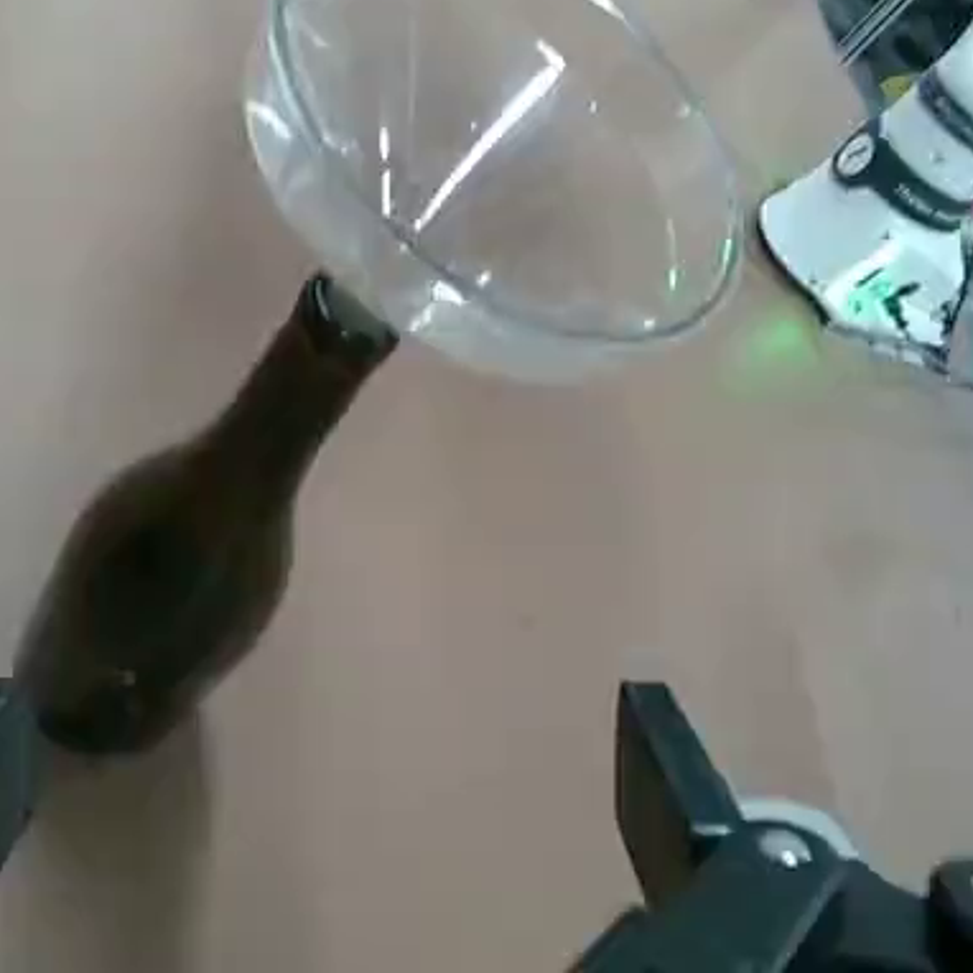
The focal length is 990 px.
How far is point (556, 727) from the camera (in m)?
0.558
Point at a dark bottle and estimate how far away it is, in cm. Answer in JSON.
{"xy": [171, 566], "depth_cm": 33.9}
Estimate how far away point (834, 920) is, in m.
0.088
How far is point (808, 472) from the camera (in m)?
0.784
